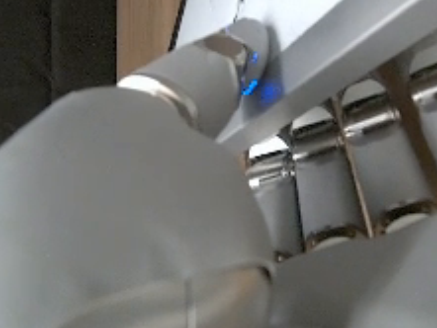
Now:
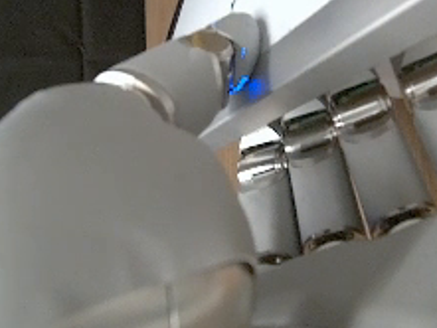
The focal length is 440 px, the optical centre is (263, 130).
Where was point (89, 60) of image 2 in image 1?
[58, 90]
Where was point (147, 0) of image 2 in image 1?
[118, 32]
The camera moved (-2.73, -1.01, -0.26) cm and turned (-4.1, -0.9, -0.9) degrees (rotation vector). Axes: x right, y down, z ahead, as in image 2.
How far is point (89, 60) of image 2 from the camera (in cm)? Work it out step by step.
Match in image 1: (58, 90)
Lens distortion: small, but non-square pixels can throw off triangulation
Depth ~ 56.0 cm
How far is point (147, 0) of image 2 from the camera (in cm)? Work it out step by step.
Match in image 1: (118, 32)
Lens distortion: small, but non-square pixels can throw off triangulation
Depth ~ 59.9 cm
